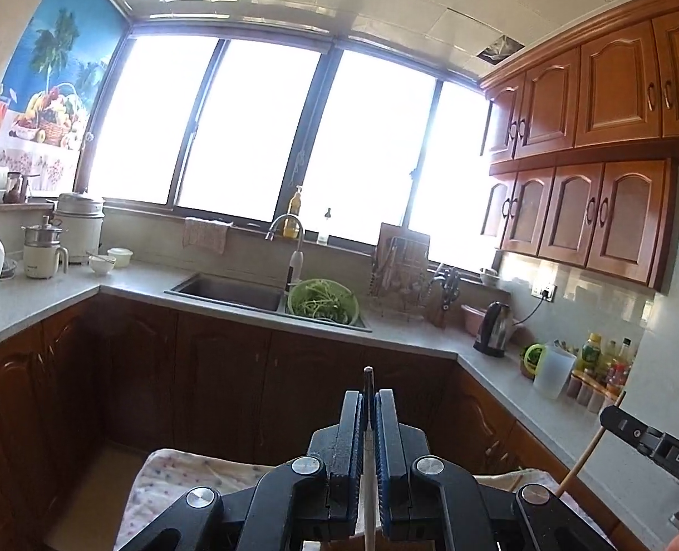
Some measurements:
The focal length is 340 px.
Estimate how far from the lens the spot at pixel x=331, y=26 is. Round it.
About 1.63 meters from the camera.
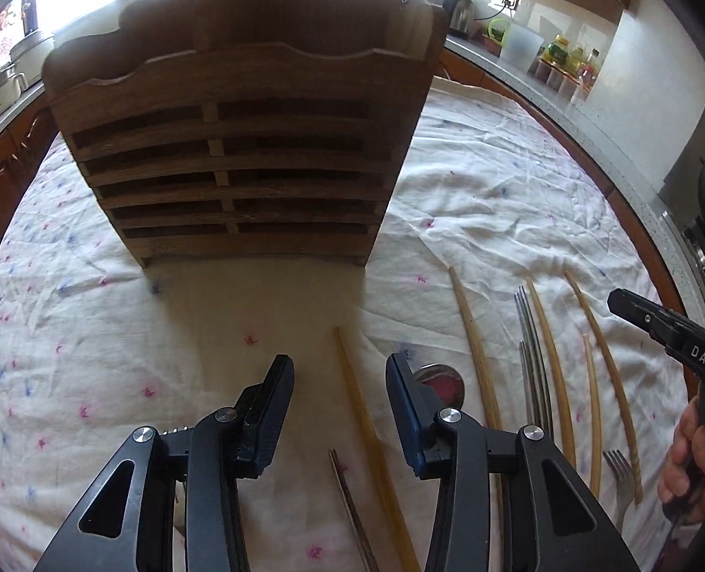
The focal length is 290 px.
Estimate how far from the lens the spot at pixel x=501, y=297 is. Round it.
About 0.17 meters from the camera.
